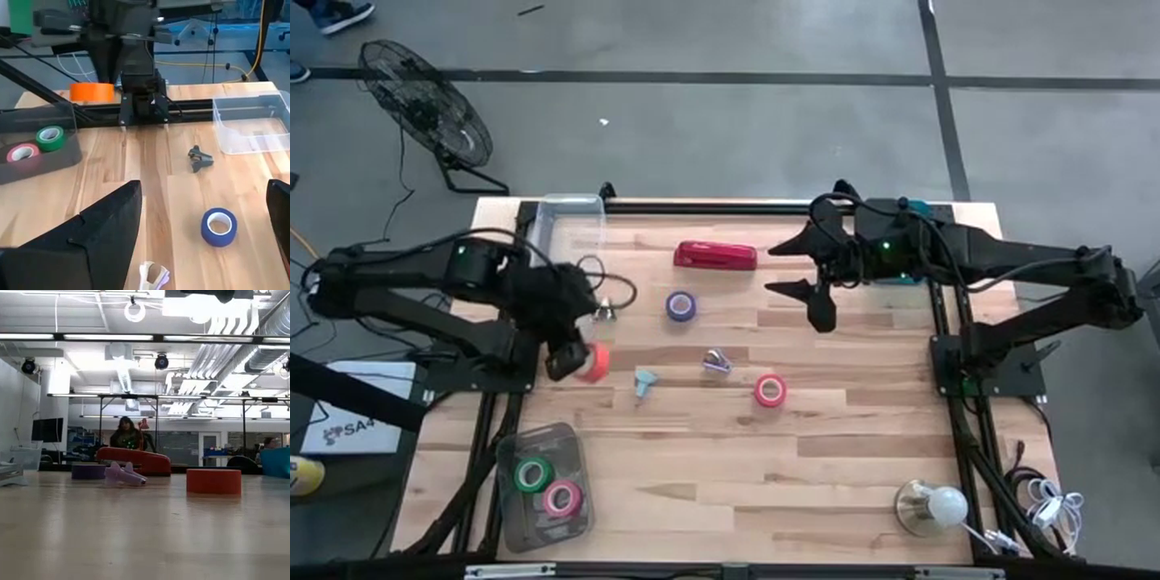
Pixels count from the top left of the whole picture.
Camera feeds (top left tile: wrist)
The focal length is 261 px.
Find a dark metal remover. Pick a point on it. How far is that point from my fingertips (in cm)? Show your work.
Where the fingertips would meet: pixel (207, 190), depth ~ 10.9 cm
Dark metal remover: pixel (198, 158), depth ~ 57.1 cm
Forward = object depth - fingertip depth = 57.1 - 10.9 = 46.2 cm
Right of the fingertips ~ 2.4 cm
Down from the fingertips ~ 0.8 cm
Straight-line distance = sqrt(forward**2 + right**2 + down**2) = sqrt(46.2**2 + 2.4**2 + 0.8**2) = 46.3 cm
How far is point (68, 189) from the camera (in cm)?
52.1
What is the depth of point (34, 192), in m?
0.52
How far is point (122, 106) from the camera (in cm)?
69.0
